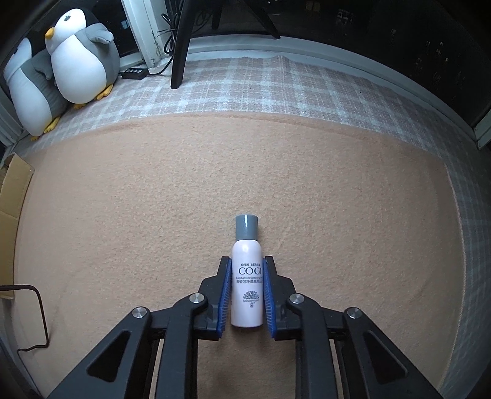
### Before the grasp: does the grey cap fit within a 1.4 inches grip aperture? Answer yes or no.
yes

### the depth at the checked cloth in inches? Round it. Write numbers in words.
seven inches

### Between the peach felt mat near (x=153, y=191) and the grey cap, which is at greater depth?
the peach felt mat

